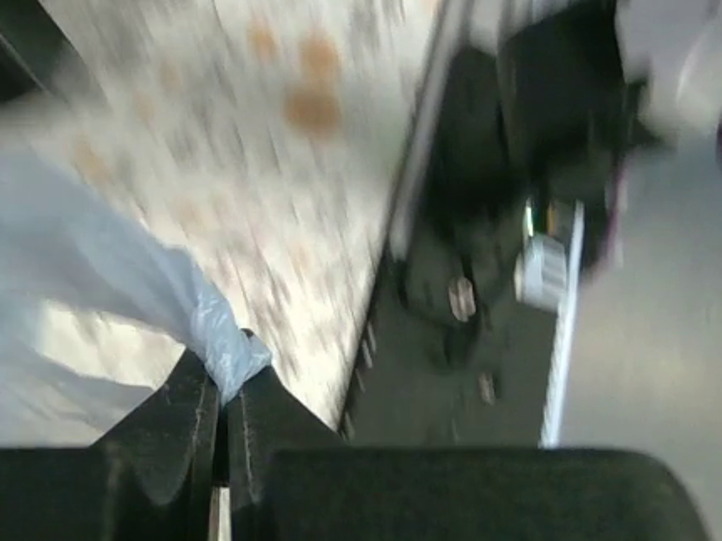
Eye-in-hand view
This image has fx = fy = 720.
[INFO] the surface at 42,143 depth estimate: 36.7 cm
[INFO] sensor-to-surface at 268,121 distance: 42.9 cm
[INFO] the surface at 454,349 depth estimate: 43.4 cm
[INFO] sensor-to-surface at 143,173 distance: 38.7 cm
